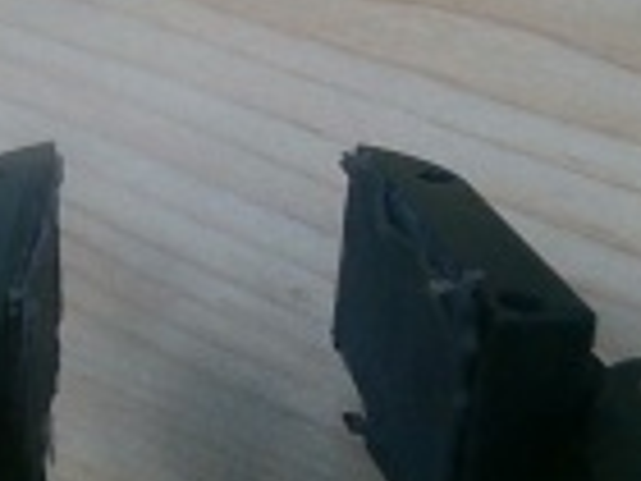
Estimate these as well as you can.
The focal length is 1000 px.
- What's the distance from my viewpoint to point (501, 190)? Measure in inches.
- 5.5 in.
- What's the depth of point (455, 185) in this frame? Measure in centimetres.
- 9.3 cm.
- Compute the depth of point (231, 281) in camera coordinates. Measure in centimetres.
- 13.4 cm.
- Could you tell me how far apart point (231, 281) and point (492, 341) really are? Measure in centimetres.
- 6.5 cm.
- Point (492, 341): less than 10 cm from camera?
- Yes.
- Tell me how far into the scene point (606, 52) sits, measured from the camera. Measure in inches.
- 6.0 in.
